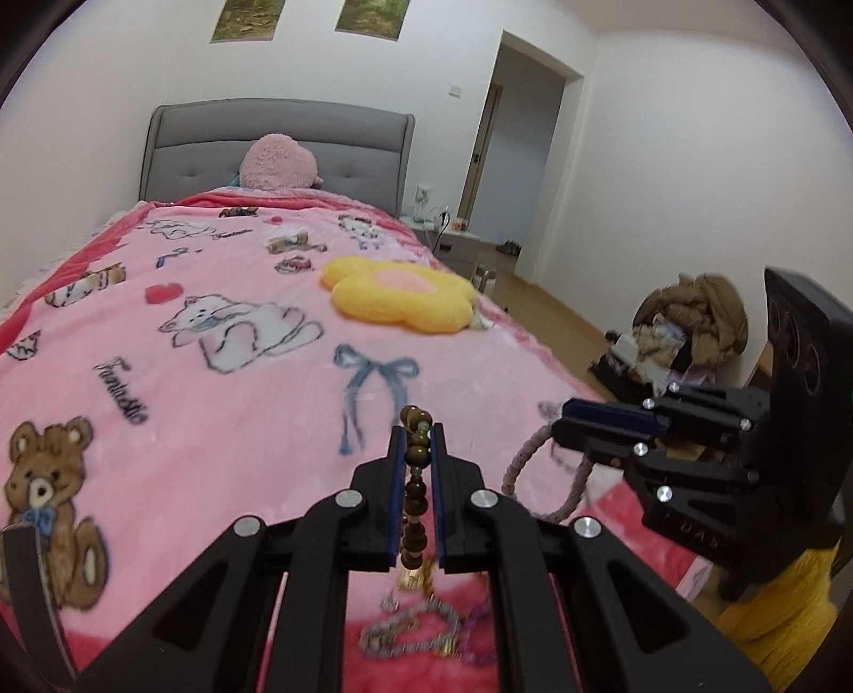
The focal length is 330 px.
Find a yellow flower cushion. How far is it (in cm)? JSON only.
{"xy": [433, 301], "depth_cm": 58.3}
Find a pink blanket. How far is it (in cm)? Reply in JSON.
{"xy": [176, 373], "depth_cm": 32.0}
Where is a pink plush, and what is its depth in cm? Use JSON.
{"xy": [273, 164], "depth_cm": 128.2}
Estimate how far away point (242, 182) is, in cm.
124.9
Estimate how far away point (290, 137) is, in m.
1.300
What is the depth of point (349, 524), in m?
0.072
